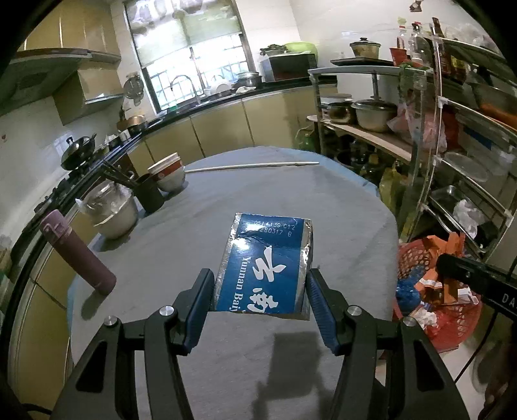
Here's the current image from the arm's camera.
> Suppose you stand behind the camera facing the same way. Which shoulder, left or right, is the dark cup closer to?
left
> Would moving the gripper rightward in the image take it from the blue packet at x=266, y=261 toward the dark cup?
no
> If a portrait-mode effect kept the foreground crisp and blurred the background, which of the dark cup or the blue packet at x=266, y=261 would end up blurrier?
the dark cup
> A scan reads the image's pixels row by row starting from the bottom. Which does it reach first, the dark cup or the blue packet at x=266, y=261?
the blue packet
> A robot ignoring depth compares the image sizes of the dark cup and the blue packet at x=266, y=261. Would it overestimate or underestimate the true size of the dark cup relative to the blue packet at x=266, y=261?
underestimate
